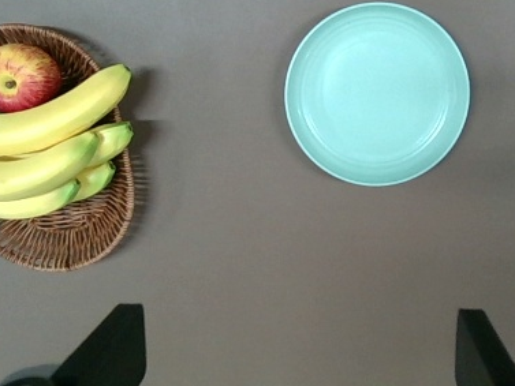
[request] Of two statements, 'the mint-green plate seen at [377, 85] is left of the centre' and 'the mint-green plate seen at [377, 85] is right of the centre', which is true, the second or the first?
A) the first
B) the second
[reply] B
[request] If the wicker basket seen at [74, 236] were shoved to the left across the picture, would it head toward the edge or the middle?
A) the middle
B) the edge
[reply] B
